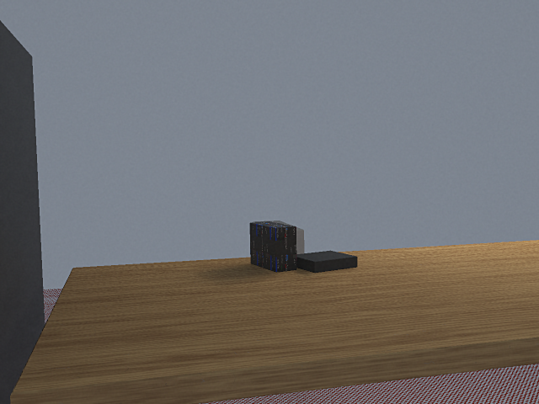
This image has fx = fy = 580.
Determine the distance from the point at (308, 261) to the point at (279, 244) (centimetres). 6.1
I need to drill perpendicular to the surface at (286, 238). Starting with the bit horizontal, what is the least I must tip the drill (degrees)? 0
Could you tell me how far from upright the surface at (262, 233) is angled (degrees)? 0
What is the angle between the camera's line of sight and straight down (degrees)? 86
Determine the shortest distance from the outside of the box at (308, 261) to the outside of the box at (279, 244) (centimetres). 0.9
